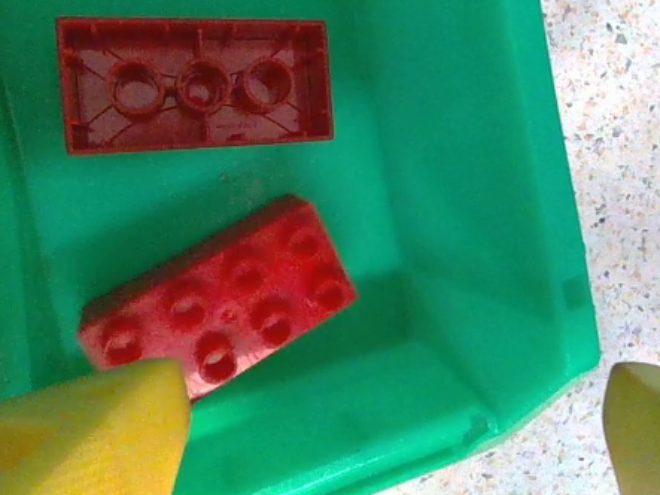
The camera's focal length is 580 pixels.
Compute the depth of the red lego near 149,84 in camera coordinates. Use cm. Just the number.

14.1

How long is the red lego near 149,84 in reality? Use cm. Just the number.

6.2

Ignore everything else; how wide is the red lego near 149,84? Use cm. Just the number.

3.1

